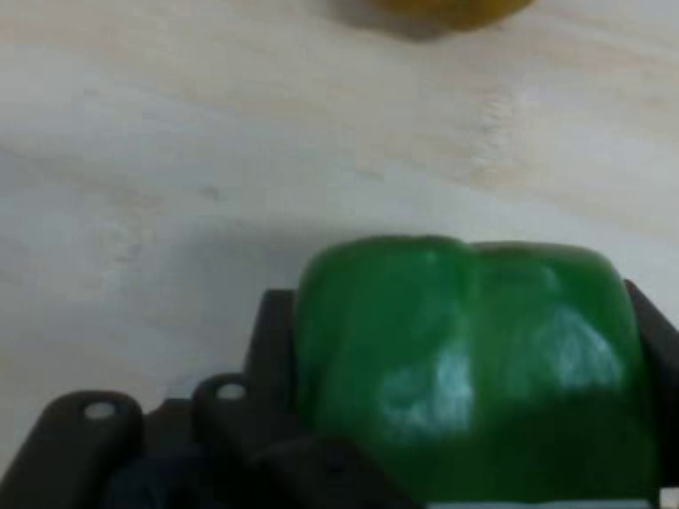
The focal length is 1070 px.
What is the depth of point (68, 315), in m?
0.254
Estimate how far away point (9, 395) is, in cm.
25.4
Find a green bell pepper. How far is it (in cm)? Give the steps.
Location: (475, 365)
Edge pixels: (298, 372), (644, 366)
Size in the image = √((644 - 298)² + (372 - 366)²) = 346 px
True size ≈ 5.1 cm
Distance from the camera = focal length · true size / size in the image = 1070 · 5.1 / 346 = 15.8 cm
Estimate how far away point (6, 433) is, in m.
0.254
